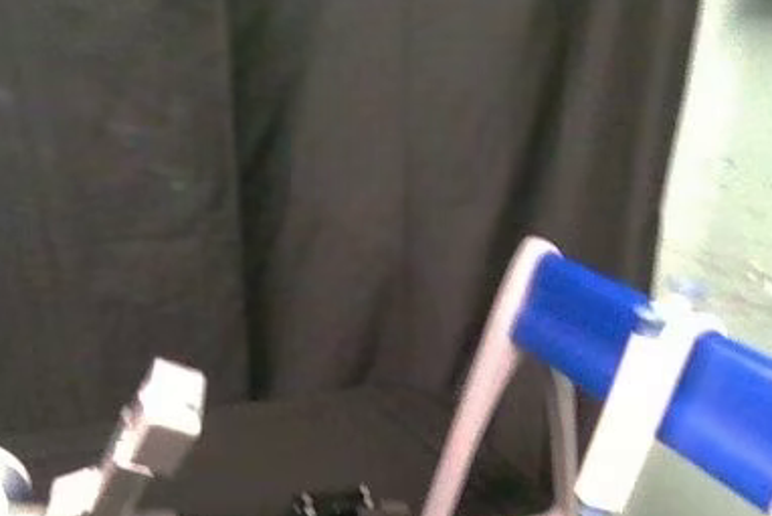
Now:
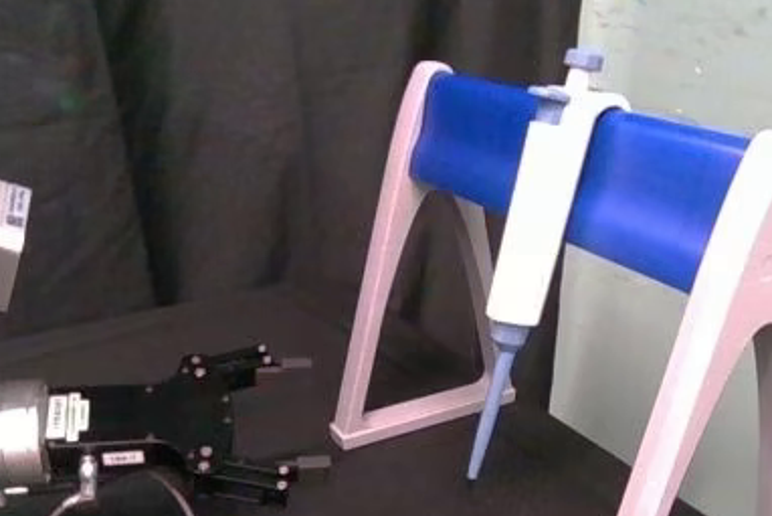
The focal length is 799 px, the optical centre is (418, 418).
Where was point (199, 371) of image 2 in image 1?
[309, 511]
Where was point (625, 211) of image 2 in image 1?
[712, 423]
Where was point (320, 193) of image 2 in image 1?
[412, 308]
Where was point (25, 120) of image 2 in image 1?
[159, 233]
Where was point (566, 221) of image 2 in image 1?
[659, 424]
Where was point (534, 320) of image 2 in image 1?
[620, 507]
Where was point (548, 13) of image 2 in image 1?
[642, 164]
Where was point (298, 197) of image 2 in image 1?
[391, 311]
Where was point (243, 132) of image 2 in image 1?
[349, 251]
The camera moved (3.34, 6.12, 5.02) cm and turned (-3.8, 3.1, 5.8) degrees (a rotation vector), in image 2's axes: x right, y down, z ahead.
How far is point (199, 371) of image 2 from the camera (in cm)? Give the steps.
In image 1: (309, 511)
Lens distortion: small
Without the rotation = (309, 511) rotated by (3.8, -3.1, -5.8) degrees = (273, 471)
Parallax in y = 471 - 371 = 100 px
Pixels from centre = 471 - 418 = 53 px
Depth = (focal length * move down - pixels from centre * move ahead) / parallax = (799 * 6.12 - 53 * 5.02) / 100 = (4889.88 - 266.06) / 100 = 4623.82 / 100 = 46.2 cm
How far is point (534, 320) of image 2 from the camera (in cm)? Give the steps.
In image 1: (620, 507)
Lens distortion: small
Without the rotation = (620, 507) rotated by (3.8, -3.1, -5.8) degrees = (579, 435)
Parallax in y = 435 - 320 = 115 px
Pixels from centre = 435 - 418 = 17 px
Depth = (focal length * move down - pixels from centre * move ahead) / parallax = (799 * 6.12 - 17 * 5.02) / 115 = (4889.88 - 85.34) / 115 = 4804.54 / 115 = 41.8 cm
